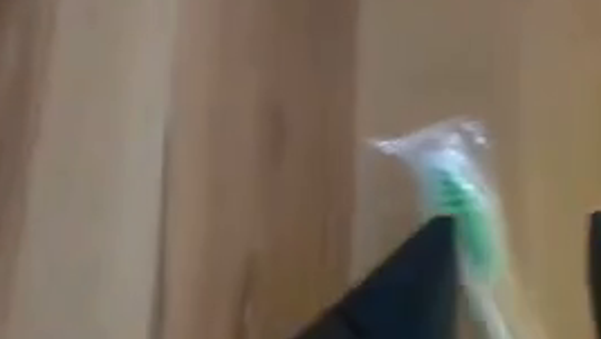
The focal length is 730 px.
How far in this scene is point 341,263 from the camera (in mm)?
175

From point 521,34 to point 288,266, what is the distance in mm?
85

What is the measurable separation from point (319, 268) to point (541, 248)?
0.055 m

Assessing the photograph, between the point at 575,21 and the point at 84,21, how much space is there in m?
0.125

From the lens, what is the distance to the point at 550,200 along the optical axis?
179 millimetres

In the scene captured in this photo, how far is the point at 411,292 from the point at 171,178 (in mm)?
108

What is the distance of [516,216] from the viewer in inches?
7.00

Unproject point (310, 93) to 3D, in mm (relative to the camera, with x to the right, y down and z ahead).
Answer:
(3, -19, 181)

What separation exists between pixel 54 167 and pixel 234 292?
0.048 metres

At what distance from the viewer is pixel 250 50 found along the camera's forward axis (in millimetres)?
183

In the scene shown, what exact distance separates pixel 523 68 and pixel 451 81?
20mm

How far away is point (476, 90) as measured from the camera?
0.183 metres

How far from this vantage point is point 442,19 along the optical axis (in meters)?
0.186

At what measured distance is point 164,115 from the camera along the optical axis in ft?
0.588

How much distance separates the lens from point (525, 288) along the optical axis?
175mm

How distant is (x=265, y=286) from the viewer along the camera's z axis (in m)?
0.173

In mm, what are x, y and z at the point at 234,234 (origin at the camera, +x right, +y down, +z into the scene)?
(-14, 15, 175)

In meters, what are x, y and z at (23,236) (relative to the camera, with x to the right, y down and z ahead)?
(-0.057, 0.014, 0.174)
